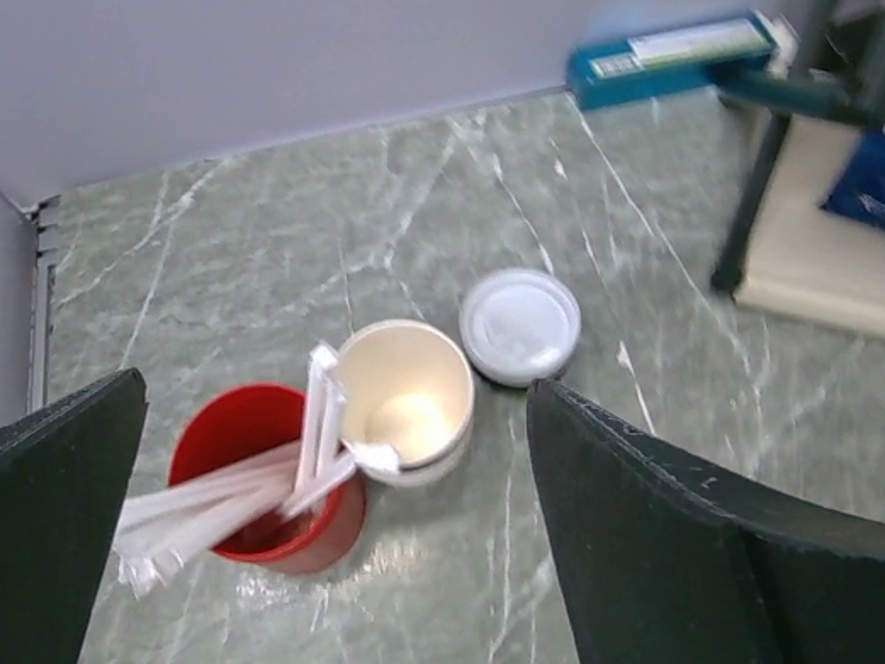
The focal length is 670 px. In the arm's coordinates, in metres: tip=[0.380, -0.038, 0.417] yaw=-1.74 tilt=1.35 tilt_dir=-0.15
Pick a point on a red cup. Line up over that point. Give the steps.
Red cup: at (253, 418)
Spot straight below the gripper: (403, 571)
Gap right in the picture ≈ -0.094 m
Gap up in the picture ≈ 0.084 m
Picture right, in the arm's axes = (cos(yaw), sin(yaw)) = (cos(-1.74), sin(-1.74)) = (-0.168, -0.986)
Picture up, in the arm's axes = (-sin(yaw), cos(yaw)) = (0.986, -0.168)
Move = gap right × picture right + gap up × picture up = -0.094 × (-0.168, -0.986) + 0.084 × (0.986, -0.168) = (0.099, 0.079) m
Target = tip + move = (0.380, -0.038) + (0.099, 0.079) = (0.479, 0.041) m
Distance to move = √(0.099² + 0.079²) = 0.127 m
Lined up to begin with (within 0.02 m)? 0.127 ≥ 0.02, so no
